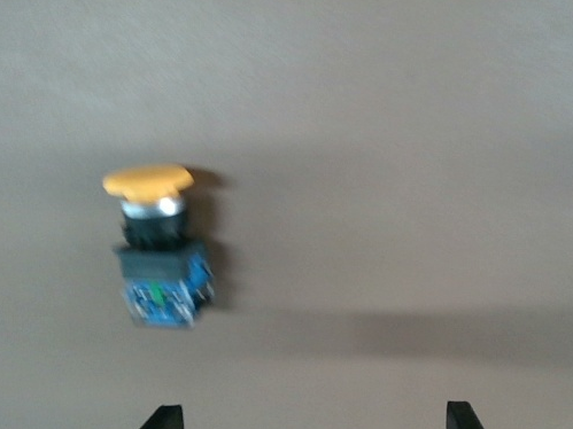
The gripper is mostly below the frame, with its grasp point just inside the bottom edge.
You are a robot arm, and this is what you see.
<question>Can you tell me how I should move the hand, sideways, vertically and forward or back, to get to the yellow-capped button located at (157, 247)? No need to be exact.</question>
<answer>0.08 m to the left, 0.06 m up and 0.06 m forward</answer>
